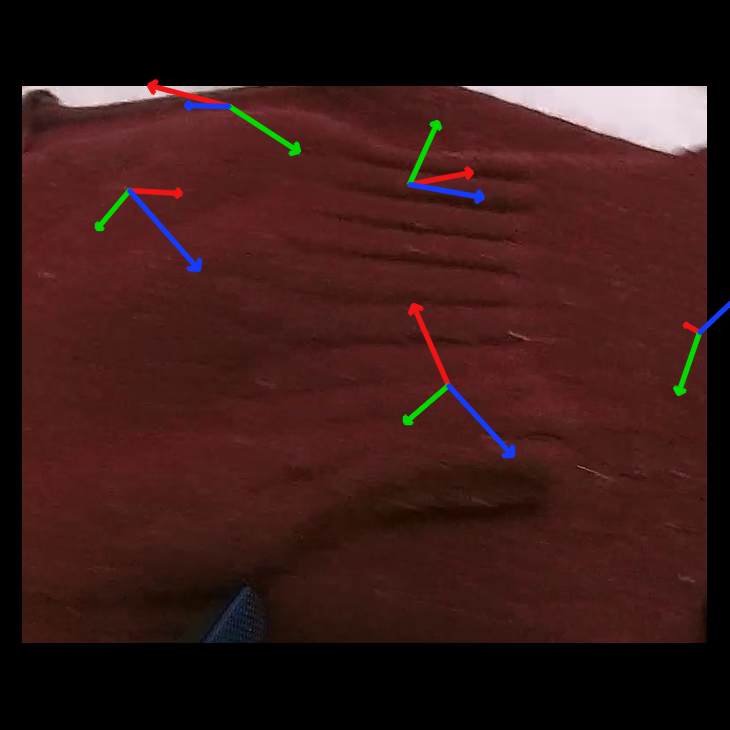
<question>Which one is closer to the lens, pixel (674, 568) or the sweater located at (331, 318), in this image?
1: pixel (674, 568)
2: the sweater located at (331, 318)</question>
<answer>1</answer>
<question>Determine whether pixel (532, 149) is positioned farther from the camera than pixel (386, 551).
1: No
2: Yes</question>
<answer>2</answer>
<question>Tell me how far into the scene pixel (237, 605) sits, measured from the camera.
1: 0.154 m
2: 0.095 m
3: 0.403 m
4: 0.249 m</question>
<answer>2</answer>
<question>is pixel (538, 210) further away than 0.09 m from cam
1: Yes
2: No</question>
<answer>1</answer>
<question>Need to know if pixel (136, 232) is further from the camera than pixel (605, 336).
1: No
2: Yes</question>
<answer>2</answer>
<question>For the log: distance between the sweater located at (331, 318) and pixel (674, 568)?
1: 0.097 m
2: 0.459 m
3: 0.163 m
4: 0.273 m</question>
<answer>1</answer>
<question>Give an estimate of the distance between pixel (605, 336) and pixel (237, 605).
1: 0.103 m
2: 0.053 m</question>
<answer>1</answer>
